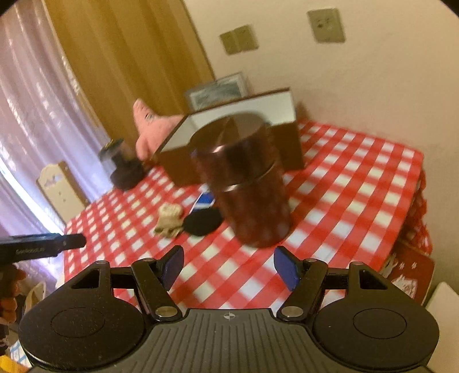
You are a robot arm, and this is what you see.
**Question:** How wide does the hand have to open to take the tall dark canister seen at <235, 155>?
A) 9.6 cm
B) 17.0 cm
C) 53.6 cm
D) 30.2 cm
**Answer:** A) 9.6 cm

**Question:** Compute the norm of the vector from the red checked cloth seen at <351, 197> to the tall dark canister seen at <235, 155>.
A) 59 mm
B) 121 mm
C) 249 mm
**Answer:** C) 249 mm

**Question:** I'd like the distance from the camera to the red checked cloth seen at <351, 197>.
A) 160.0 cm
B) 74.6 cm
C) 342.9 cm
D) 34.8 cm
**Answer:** D) 34.8 cm

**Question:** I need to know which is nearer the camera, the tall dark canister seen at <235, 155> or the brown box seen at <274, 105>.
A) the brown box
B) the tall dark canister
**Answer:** B) the tall dark canister

